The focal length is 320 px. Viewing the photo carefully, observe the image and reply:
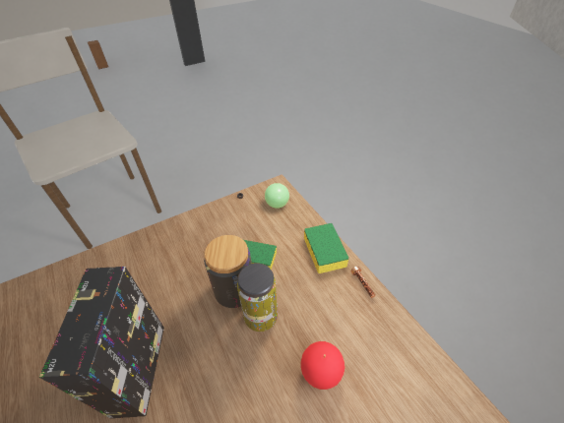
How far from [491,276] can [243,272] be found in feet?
4.647

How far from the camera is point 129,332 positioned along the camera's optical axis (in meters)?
0.506

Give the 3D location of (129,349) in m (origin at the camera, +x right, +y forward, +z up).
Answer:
(-0.235, 0.503, -0.213)

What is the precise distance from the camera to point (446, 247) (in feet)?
5.344

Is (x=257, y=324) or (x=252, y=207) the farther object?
(x=252, y=207)

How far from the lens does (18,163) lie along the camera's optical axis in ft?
7.043

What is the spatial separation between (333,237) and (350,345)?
24.3 centimetres

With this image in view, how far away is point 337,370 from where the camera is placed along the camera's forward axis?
0.541 metres

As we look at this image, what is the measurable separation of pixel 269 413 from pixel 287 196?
1.615 ft

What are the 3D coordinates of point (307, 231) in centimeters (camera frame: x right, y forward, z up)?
(6.2, 78.3, -4.9)

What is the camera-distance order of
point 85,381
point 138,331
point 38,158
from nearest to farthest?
point 85,381
point 138,331
point 38,158

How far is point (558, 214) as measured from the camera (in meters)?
1.770

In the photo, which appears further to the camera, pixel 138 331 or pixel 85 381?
pixel 138 331

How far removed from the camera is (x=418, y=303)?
4.662 feet

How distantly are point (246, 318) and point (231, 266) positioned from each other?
114 mm

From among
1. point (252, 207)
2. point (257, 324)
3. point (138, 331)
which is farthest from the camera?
point (252, 207)

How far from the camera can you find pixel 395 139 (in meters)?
2.288

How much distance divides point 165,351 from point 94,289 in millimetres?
225

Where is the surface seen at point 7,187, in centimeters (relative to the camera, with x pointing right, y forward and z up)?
(-166.7, 198.6, 14.6)

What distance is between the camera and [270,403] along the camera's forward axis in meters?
0.564

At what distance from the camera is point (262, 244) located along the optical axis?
2.528 feet

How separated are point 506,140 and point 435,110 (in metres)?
0.549
